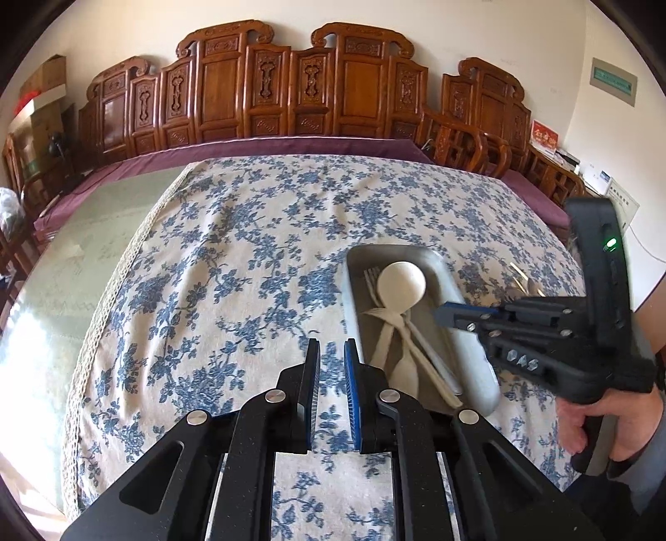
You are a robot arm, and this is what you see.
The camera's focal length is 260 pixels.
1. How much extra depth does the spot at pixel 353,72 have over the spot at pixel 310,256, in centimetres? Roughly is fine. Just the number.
58
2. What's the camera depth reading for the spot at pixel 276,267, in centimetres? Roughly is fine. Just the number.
33
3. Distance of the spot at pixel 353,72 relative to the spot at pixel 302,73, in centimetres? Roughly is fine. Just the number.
25
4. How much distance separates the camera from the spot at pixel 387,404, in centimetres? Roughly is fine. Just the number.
7
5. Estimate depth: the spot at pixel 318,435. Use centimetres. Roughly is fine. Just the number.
20
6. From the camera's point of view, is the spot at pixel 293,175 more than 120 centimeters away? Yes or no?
No.
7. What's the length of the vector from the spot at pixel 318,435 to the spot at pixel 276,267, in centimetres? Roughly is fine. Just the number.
21
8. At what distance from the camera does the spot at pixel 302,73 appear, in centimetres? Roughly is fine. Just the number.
92
